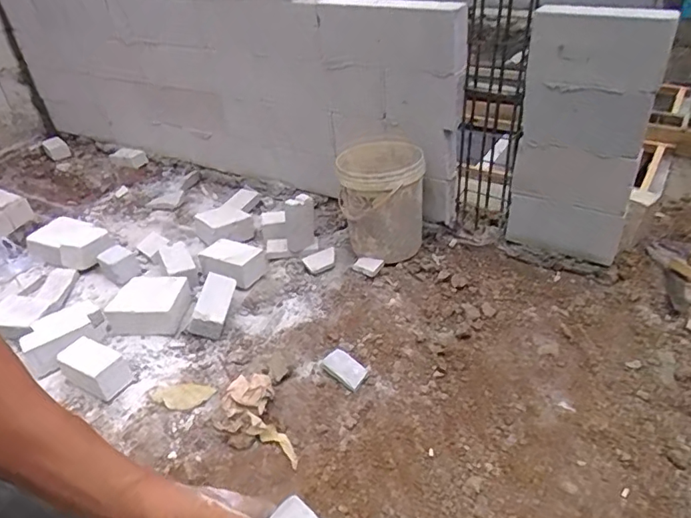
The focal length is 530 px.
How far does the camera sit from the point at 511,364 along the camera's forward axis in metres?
1.465

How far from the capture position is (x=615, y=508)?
1.116 metres

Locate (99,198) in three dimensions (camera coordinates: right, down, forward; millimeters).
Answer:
(-1072, -263, 2327)

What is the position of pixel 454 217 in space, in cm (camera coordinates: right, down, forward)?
(40.0, -15.2, 195.4)

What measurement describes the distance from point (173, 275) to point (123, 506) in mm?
1402

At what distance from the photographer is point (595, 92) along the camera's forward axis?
1.528 metres

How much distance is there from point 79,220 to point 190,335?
0.851m

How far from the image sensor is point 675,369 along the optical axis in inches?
56.76

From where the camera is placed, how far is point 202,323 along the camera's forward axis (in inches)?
64.31

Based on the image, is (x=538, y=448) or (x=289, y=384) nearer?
(x=538, y=448)

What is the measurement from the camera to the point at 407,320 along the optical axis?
1627mm

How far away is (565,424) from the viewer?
1300mm

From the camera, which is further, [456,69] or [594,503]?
[456,69]

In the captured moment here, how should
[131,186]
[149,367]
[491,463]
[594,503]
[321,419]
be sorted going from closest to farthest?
[594,503] → [491,463] → [321,419] → [149,367] → [131,186]

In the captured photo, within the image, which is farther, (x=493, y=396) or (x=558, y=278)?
(x=558, y=278)

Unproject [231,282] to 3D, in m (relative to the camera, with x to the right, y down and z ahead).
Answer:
(-0.371, 0.075, 1.737)

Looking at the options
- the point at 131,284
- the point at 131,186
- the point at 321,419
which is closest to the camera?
the point at 321,419

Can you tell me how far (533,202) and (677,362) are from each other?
2.086ft

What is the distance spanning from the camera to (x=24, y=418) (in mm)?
376

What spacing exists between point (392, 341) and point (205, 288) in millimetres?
657

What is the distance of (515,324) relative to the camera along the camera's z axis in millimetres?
1600

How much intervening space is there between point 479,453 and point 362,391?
335mm

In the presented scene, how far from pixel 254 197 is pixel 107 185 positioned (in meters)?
0.707
